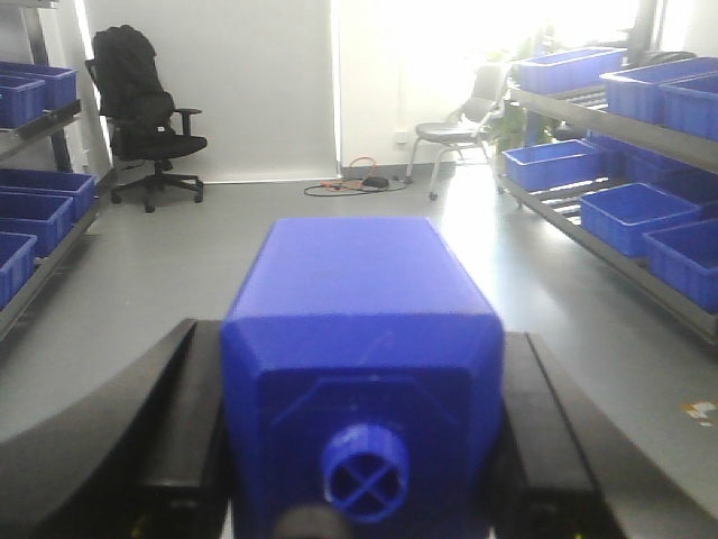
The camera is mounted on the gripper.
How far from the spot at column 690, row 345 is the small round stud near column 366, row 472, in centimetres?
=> 233.5
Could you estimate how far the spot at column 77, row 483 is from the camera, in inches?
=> 2.4
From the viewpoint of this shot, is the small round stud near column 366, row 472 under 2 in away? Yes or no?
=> No
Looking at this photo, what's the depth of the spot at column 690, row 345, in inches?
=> 79.5
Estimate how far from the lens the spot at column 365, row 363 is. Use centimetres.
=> 7.3
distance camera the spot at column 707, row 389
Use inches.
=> 69.9
